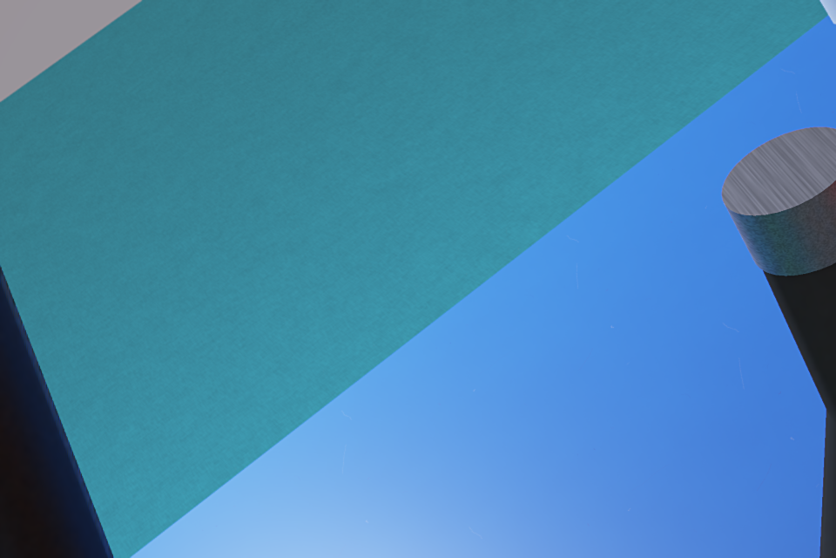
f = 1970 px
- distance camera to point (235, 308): 3.31 m.
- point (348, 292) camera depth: 3.16 m.
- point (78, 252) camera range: 3.82 m.
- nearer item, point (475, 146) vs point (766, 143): Point (766, 143).
